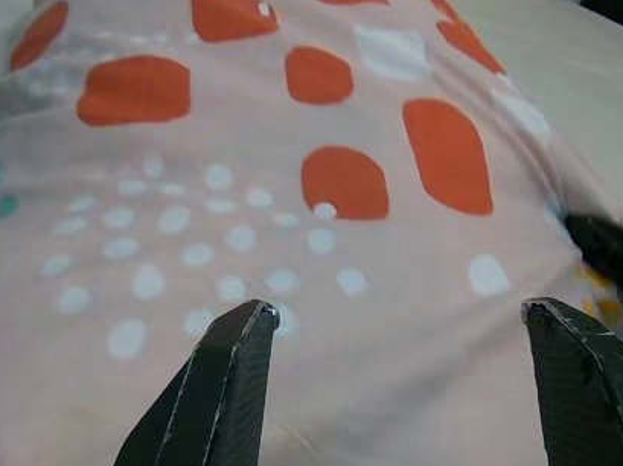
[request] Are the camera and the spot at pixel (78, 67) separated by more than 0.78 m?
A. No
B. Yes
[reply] A
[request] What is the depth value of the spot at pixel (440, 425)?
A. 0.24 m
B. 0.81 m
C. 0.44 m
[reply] A
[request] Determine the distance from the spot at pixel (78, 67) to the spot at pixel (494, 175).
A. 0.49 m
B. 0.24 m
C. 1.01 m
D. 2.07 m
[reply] B
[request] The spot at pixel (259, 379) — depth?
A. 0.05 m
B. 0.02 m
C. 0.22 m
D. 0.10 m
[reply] D
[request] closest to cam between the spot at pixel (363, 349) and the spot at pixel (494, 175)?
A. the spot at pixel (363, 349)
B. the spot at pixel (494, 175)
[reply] A
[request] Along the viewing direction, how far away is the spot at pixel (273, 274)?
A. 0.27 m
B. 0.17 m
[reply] A
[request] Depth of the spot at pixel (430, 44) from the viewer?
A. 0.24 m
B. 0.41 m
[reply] B
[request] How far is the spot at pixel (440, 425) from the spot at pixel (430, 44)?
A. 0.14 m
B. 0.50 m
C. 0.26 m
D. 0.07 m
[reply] C
